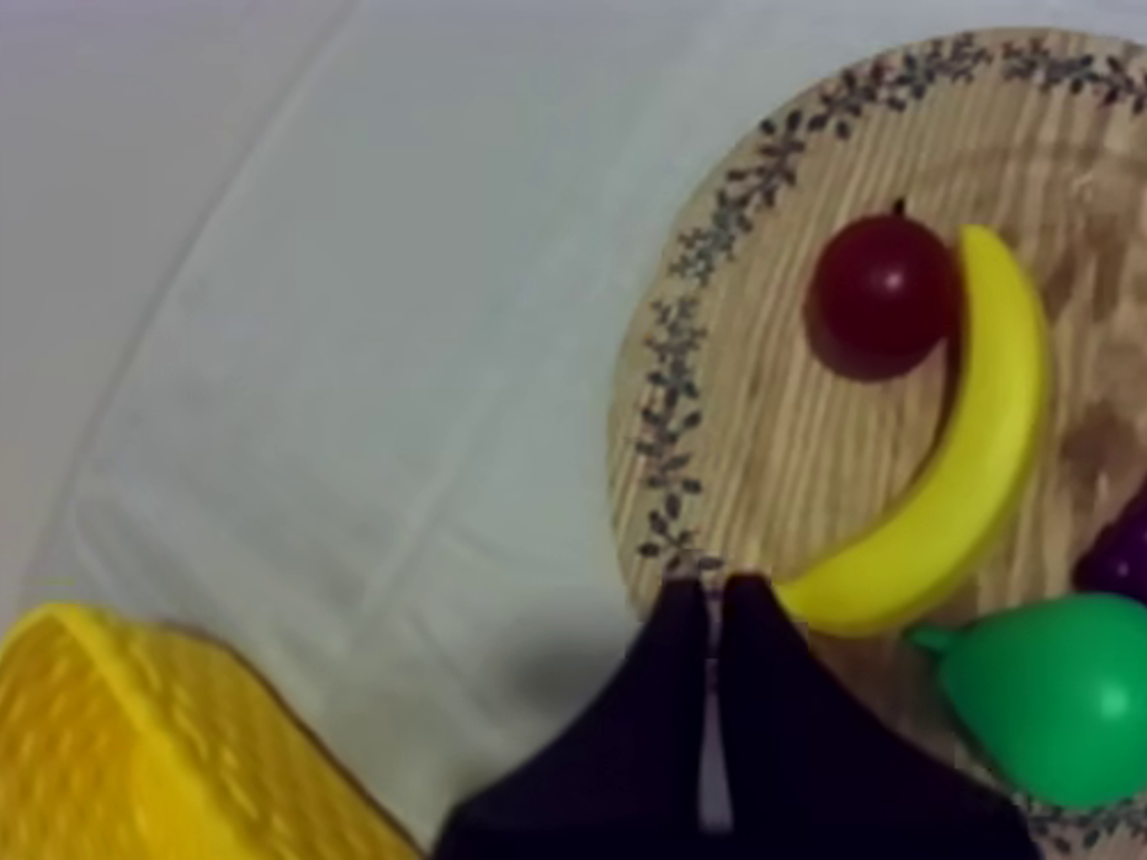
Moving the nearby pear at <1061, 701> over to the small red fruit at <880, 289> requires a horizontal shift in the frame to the left.
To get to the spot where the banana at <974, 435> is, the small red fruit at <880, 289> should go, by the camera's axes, 3 centimeters to the right, 5 centimeters down and 0 centimeters back.
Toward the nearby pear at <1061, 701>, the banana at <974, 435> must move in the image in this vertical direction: down.
